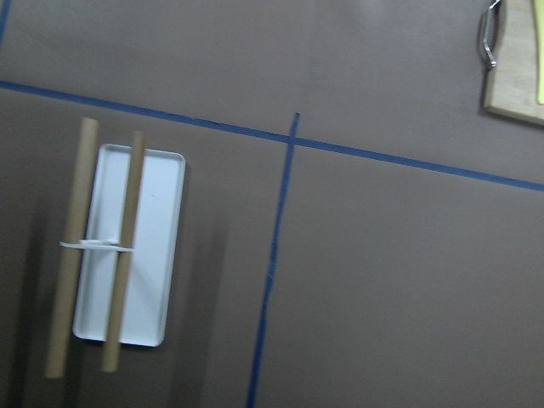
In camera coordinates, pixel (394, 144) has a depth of 53.4 cm.
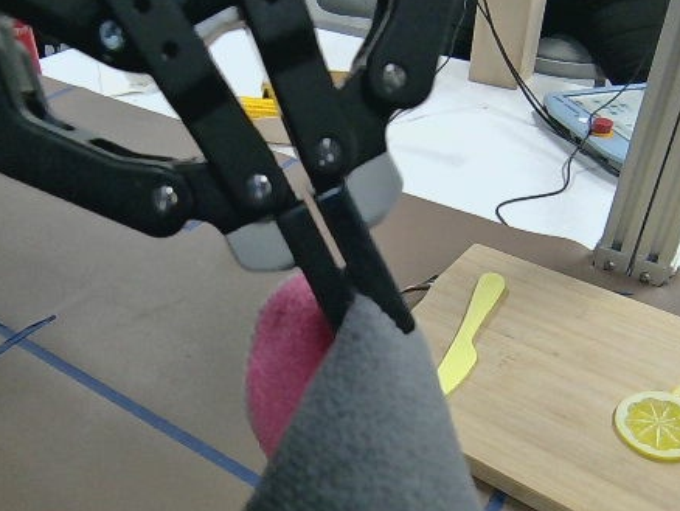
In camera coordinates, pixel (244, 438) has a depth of 50.6 cm.
